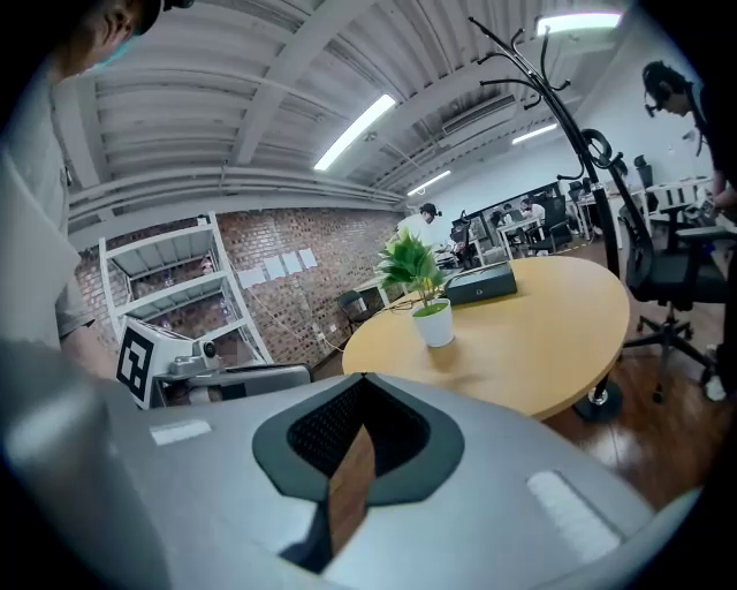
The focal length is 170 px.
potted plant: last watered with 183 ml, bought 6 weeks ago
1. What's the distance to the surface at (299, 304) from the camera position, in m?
2.21
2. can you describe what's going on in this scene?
it's a wide fisheye view of an office or workshop with a brick wall, white shelves and a round wooden table with a potted plant and a dark box on it. a few people are around the room, some of them wearing gear on their heads. there's also a black coat rack and an office chair on the right.
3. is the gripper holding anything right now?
no, it doesn't look like it's holding anything.
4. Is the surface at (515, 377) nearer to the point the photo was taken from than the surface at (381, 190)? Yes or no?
Yes
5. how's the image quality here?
bright but a bit soft, with strong fisheye distortion and dark corners
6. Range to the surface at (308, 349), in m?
2.14
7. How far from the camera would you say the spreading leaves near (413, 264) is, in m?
0.40
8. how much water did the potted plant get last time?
it was last watered with 183 ml.
